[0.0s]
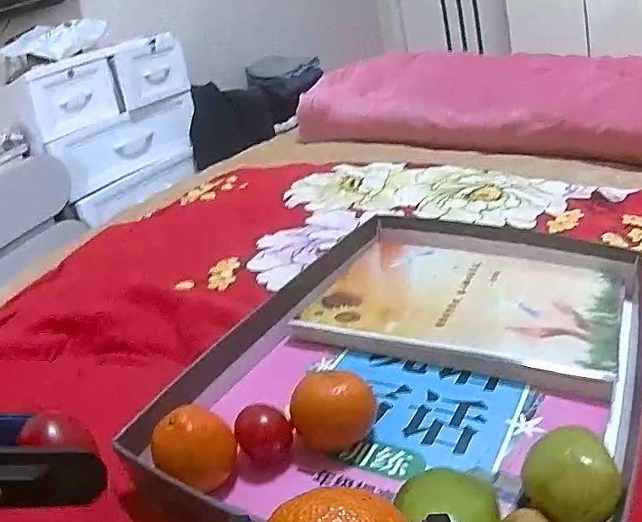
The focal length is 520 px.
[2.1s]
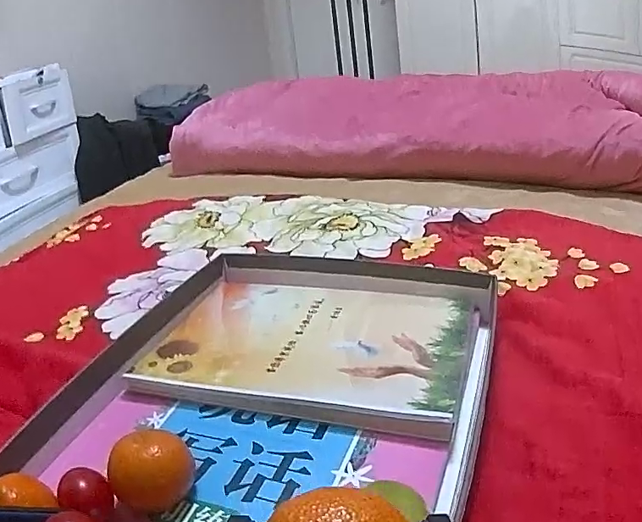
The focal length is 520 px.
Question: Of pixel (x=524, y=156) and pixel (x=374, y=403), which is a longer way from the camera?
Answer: pixel (x=524, y=156)

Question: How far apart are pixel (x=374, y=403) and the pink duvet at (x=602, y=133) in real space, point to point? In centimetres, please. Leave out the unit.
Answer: 58.1

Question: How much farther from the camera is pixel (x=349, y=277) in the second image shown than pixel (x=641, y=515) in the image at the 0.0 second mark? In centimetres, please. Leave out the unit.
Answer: 22.9

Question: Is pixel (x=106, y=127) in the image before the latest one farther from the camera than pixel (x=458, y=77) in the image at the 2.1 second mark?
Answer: Yes.

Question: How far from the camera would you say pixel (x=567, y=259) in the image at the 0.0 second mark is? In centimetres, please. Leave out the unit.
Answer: 36.6

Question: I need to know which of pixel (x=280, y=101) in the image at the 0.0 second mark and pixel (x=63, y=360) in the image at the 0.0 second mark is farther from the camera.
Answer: pixel (x=280, y=101) in the image at the 0.0 second mark

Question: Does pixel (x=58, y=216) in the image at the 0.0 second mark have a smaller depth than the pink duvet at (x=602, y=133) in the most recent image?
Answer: No.

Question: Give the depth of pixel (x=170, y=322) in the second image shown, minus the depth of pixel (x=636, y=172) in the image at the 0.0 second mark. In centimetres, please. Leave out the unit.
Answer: -23.2

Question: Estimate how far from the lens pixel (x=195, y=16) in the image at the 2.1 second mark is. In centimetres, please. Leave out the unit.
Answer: 263.3

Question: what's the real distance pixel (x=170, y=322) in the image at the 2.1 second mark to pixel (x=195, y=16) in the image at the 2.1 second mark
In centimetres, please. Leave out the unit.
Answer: 275.0

